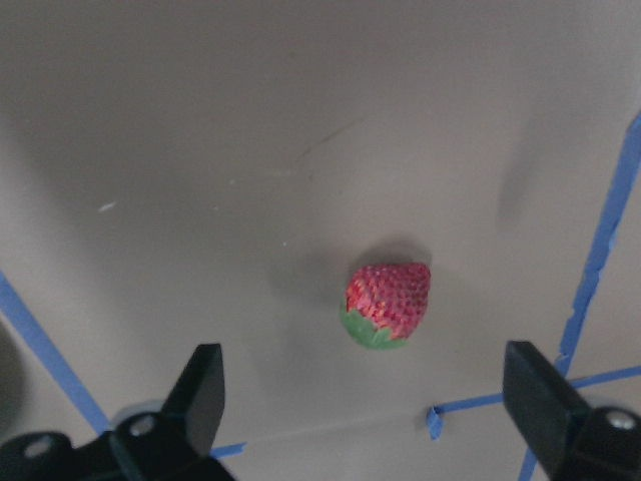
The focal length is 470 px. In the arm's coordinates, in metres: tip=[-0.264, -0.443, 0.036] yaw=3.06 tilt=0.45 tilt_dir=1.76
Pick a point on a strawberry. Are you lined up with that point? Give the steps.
Strawberry: pixel (384, 308)
Where the gripper would land: (352, 310)
Gap right in the image ≈ 0.011 m
Gap up in the image ≈ 0.004 m
Image right, in the arm's axes = (cos(yaw), sin(yaw)) = (cos(3.06), sin(3.06)) = (-0.997, 0.082)
Image up, in the arm's axes = (-sin(yaw), cos(yaw)) = (-0.082, -0.997)
Move = gap right × image right + gap up × image up = 0.011 × (-0.997, 0.082) + 0.004 × (-0.082, -0.997) = (-0.011, -0.003) m
Goal = tip + move = (-0.264, -0.443) + (-0.011, -0.003) = (-0.275, -0.446) m
Length of the move = √((-0.011)² + (-0.003)²) = 0.011 m
Lined up (within 0.02 m)? 0.011 < 0.02, so yes
